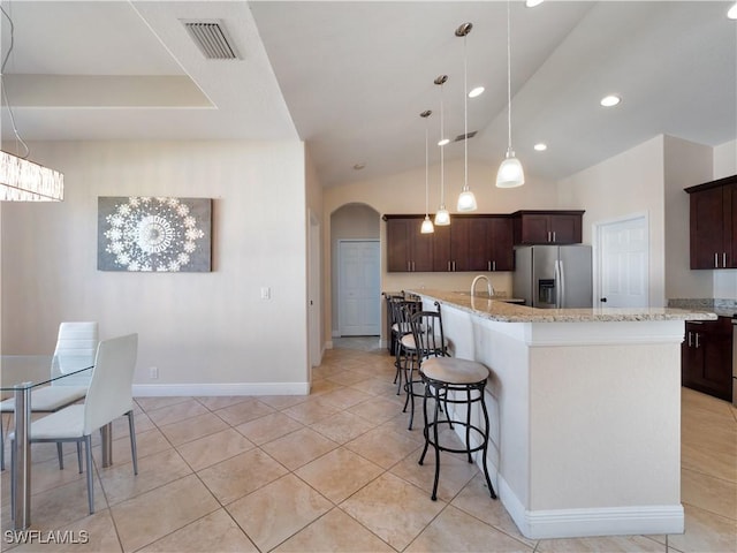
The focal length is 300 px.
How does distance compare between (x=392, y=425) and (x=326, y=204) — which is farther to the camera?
(x=326, y=204)

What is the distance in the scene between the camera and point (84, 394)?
7.27ft

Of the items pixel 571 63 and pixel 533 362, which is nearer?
pixel 533 362

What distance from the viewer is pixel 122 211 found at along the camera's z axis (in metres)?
3.15

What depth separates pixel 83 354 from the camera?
238 cm

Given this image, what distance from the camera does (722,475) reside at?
196 centimetres

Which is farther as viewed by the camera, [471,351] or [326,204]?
[326,204]

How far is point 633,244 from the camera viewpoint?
4.07 m

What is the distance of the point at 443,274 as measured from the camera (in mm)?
5508

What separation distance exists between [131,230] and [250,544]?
10.2 ft

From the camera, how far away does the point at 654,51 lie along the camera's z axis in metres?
2.63

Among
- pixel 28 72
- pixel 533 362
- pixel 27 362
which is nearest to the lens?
pixel 533 362

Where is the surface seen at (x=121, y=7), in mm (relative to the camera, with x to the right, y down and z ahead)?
(-1606, -1748, 1963)

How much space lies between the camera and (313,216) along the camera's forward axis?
3963 millimetres

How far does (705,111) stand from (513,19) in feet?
8.82

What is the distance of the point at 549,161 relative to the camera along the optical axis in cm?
493

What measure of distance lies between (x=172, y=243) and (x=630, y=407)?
3.90 meters

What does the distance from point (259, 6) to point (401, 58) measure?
41.7 inches

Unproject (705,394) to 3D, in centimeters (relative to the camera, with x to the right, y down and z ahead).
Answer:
(363, 127, 326)

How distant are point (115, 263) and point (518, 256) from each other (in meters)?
5.58

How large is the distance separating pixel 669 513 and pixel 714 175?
4149 millimetres

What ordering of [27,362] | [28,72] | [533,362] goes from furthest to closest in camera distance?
[28,72] → [27,362] → [533,362]

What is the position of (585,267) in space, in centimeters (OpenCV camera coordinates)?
(340, -14, 473)
